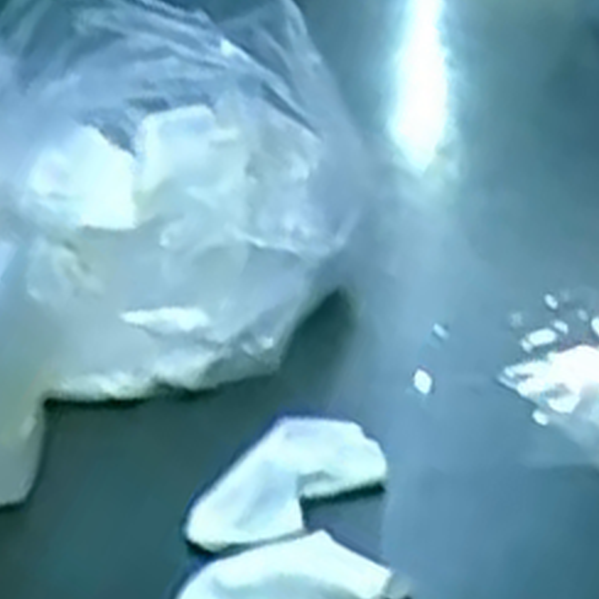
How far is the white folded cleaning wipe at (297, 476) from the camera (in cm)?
51.6
